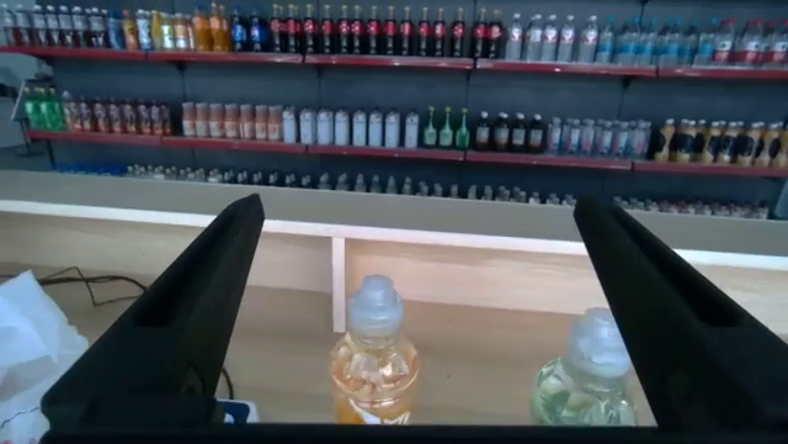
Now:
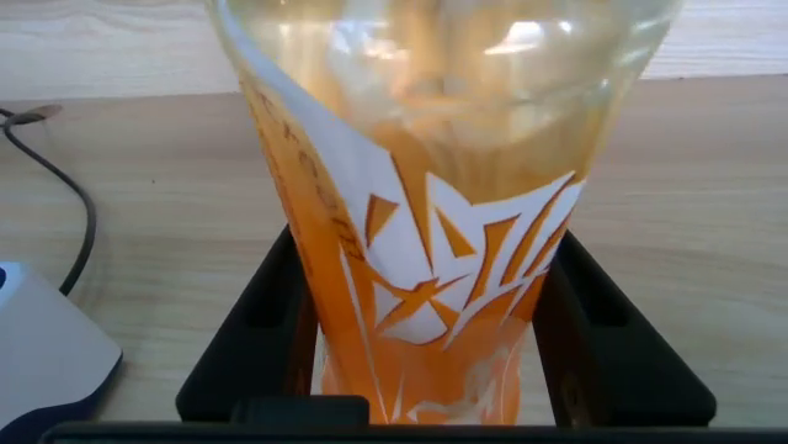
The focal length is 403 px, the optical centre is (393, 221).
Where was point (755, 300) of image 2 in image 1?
out of view
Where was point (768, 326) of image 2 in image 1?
out of view
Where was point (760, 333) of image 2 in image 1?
out of view
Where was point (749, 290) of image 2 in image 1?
out of view
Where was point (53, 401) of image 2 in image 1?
out of view
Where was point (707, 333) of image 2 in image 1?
out of view
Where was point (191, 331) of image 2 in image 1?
out of view
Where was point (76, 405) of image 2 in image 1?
out of view
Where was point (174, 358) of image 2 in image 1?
out of view
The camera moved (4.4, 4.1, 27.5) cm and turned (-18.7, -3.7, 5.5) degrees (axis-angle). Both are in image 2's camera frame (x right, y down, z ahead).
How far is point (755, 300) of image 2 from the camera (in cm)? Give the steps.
Same point in image 1: out of view, so can't triangulate
Estimated depth ≈ 18.2 cm
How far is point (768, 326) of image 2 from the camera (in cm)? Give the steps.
Same point in image 1: out of view, so can't triangulate
Estimated depth ≈ 17.3 cm
